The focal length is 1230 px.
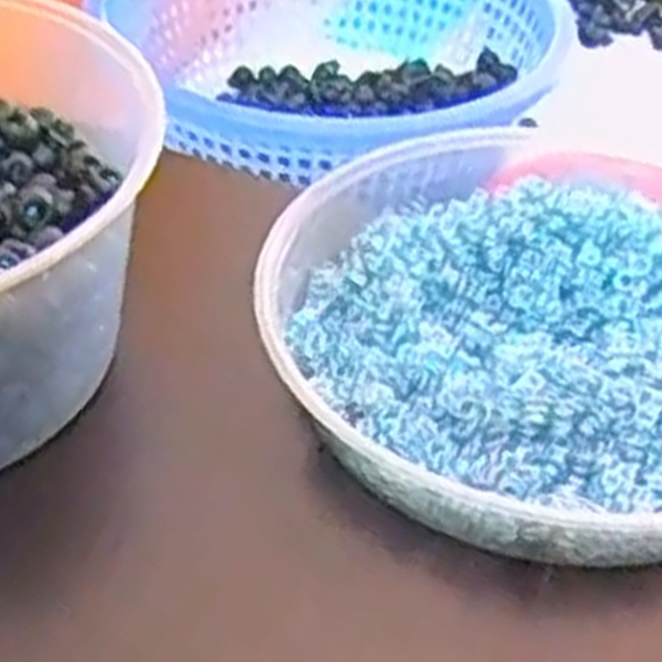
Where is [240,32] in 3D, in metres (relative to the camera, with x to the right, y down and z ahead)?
(-0.061, -0.201, 0.837)

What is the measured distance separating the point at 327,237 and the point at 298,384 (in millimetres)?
124

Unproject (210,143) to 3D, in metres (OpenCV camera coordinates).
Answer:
(-0.063, -0.098, 0.643)

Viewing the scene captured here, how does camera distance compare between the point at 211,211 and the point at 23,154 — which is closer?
the point at 23,154

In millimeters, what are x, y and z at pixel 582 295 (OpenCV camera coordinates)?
(99, -14, 482)

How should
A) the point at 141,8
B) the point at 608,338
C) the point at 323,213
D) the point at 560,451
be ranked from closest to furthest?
the point at 560,451 < the point at 608,338 < the point at 323,213 < the point at 141,8

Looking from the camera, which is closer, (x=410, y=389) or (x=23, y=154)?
(x=410, y=389)

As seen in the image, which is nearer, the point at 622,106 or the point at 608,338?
the point at 608,338

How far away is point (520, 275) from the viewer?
1.587 ft

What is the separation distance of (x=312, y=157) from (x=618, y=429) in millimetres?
268

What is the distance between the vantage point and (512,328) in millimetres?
469

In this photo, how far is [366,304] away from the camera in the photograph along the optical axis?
0.479 meters

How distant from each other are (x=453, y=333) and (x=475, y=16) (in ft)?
1.279

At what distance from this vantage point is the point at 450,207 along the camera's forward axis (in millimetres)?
517

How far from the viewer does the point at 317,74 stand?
0.855m

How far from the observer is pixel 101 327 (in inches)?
17.50

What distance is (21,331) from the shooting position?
387 mm

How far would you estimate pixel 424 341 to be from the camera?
45.4cm

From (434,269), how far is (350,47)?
1.364 feet

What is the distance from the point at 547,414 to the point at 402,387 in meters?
0.052

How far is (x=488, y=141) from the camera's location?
52.7 centimetres

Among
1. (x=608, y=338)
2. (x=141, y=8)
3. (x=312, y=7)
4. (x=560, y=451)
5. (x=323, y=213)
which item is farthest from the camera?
(x=312, y=7)

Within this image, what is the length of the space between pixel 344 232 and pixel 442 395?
0.381 ft
